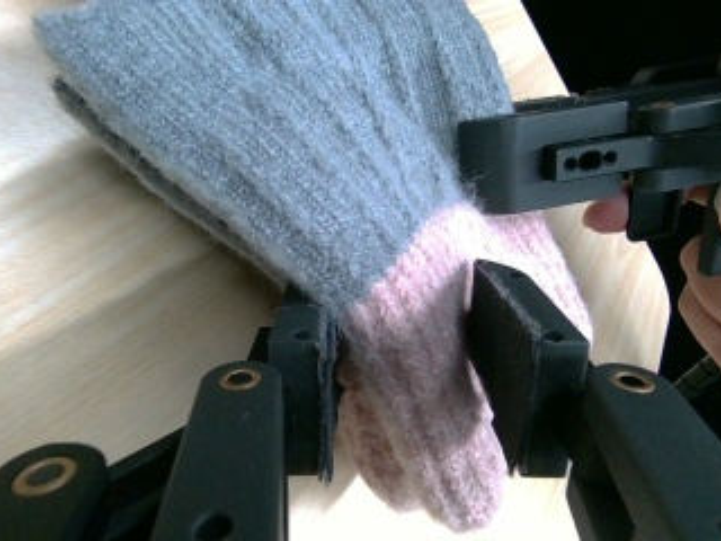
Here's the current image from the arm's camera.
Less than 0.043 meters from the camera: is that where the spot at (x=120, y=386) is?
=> no
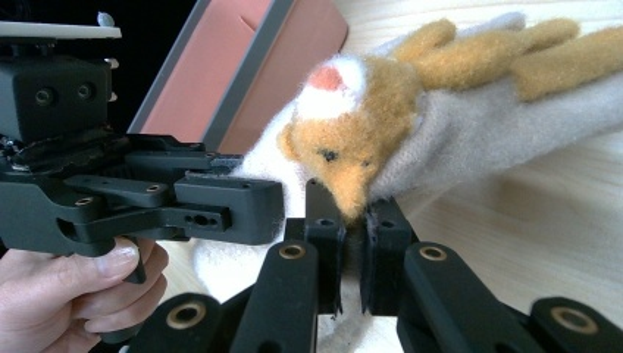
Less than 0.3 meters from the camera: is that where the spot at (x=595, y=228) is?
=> yes
